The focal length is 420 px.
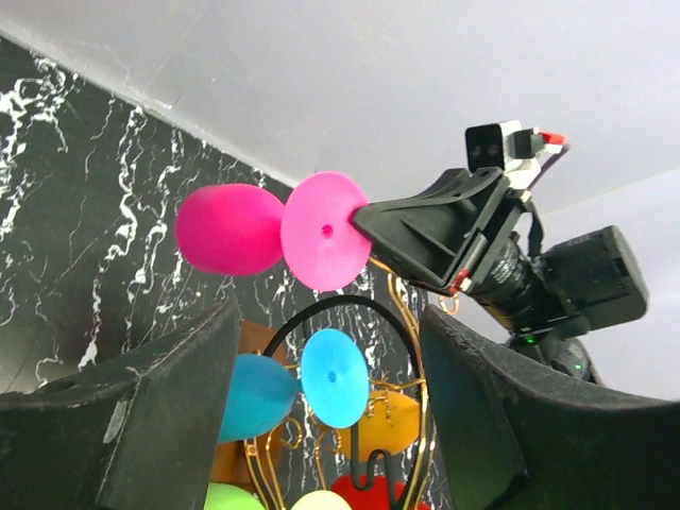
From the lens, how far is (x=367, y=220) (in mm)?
273

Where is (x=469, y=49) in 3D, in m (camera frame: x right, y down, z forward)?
(0.192, -0.292, 0.578)

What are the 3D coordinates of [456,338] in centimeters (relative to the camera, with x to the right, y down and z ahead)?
(3.1, 2.0, 10.5)

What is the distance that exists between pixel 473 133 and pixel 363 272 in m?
0.529

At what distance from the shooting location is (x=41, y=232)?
45.2cm

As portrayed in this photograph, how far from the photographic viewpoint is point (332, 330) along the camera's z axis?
0.335 meters

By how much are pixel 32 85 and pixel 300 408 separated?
55.4 centimetres

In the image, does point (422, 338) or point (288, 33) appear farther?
point (288, 33)

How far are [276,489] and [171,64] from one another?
1.916 ft

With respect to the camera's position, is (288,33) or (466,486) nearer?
(466,486)

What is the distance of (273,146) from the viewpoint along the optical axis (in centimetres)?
71.8

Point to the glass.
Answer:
[228, 227]

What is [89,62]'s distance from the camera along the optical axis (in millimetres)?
549

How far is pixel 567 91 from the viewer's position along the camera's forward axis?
2.129ft

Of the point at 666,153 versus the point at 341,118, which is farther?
the point at 666,153

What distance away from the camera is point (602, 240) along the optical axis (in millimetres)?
306

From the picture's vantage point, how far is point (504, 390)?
0.075 meters

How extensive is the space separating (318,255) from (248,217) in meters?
0.084
